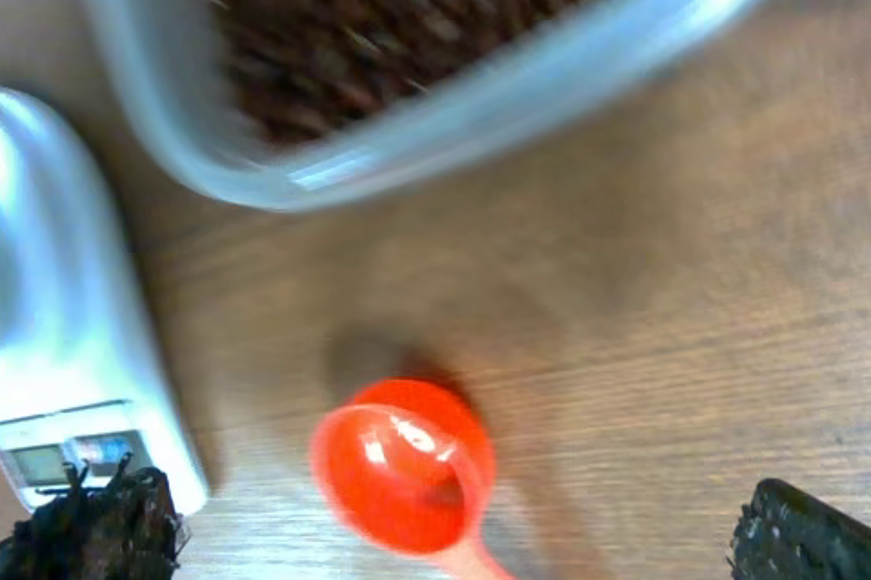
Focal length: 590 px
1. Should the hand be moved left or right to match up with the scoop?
Compared with the jaws, the scoop is off to the left.
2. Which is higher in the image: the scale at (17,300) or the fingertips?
In the image, the scale at (17,300) appears higher than the fingertips.
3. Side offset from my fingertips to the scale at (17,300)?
Compared with the fingertips, the scale sits off to the side by 0.201m to the left.
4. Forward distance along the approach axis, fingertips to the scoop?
Only counting the approach direction, the scoop is forward of the fingertip plane by 0.091m.
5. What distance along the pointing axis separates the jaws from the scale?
Depth-wise, along the approach, the scale lies in front of the fingers by 0.161m.
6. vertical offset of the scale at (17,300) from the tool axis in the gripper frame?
The up/down offset of the scale at (17,300) from the tool axis, in the gripper frame, is 0.042m down.
